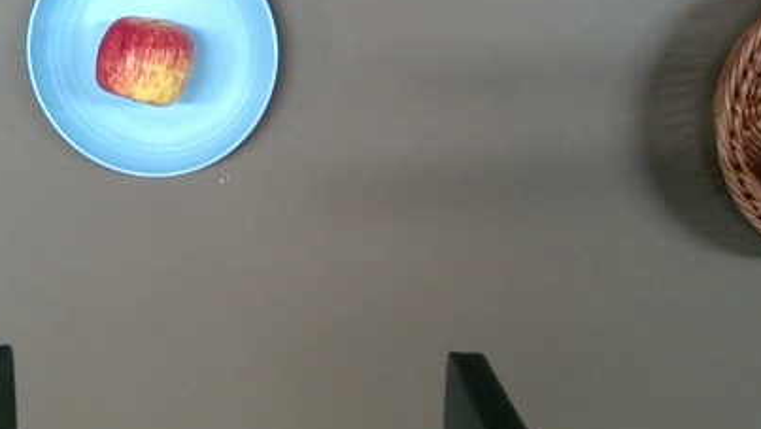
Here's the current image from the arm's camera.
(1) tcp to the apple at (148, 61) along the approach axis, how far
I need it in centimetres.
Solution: About 37.2 cm along the axis.
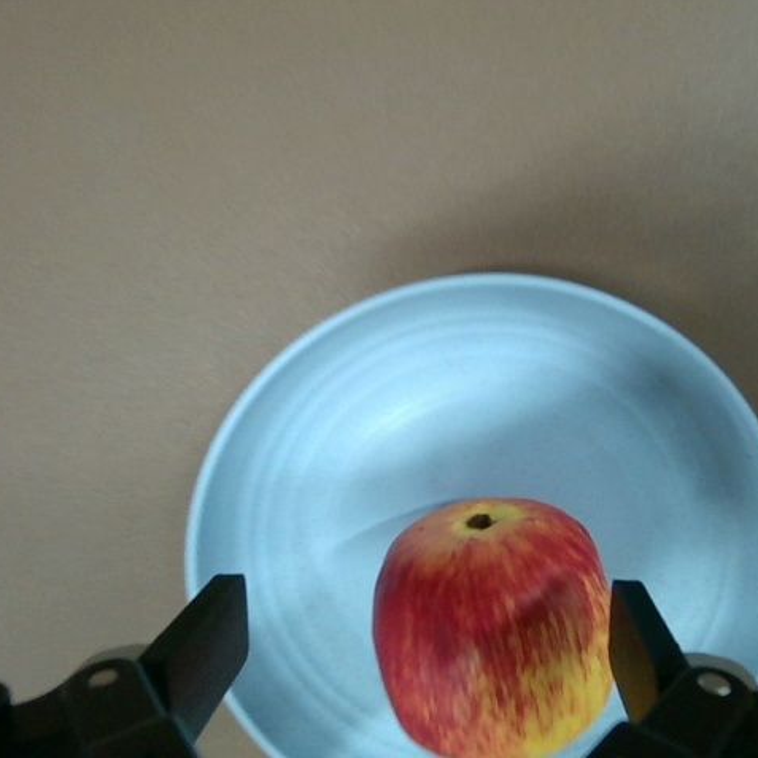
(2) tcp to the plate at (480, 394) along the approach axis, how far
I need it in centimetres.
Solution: About 5.3 cm along the axis.
